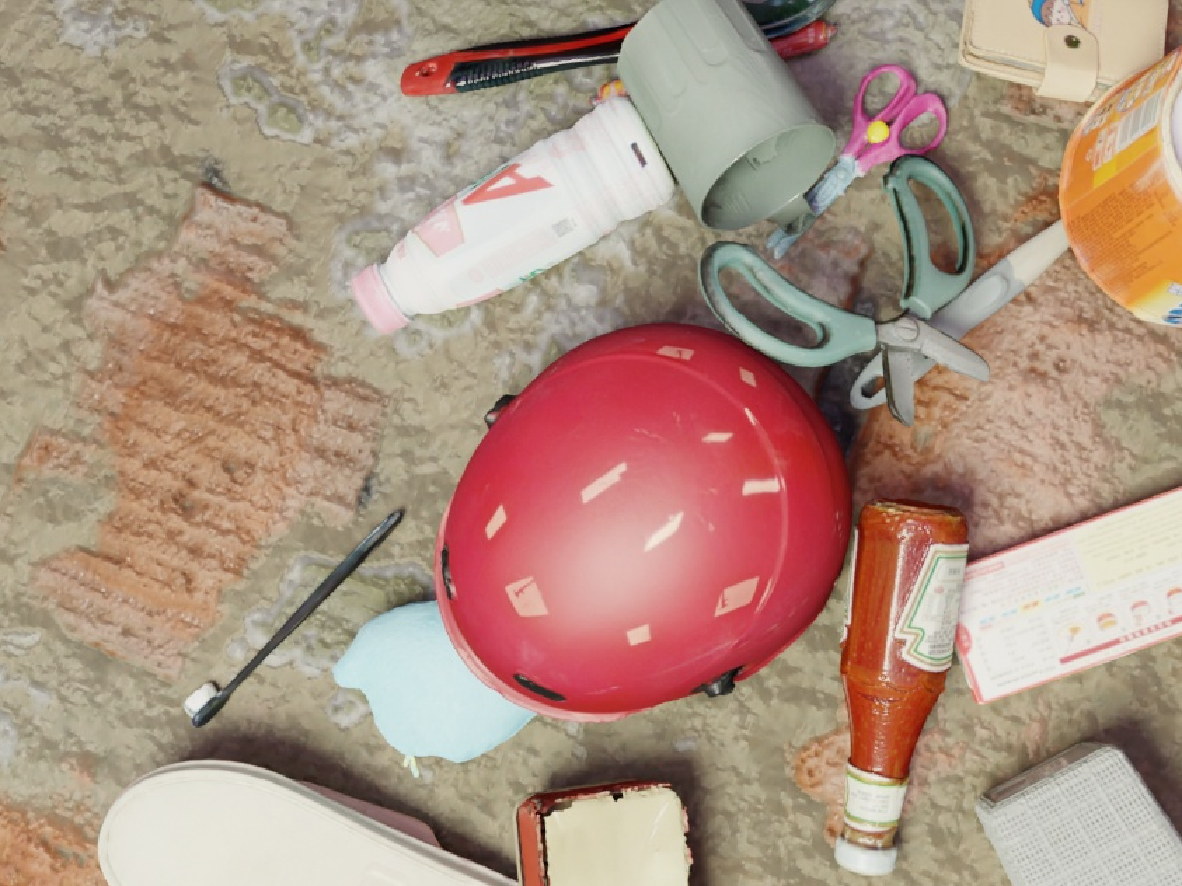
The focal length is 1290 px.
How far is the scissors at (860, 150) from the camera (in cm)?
76.3
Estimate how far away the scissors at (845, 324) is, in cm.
69.8
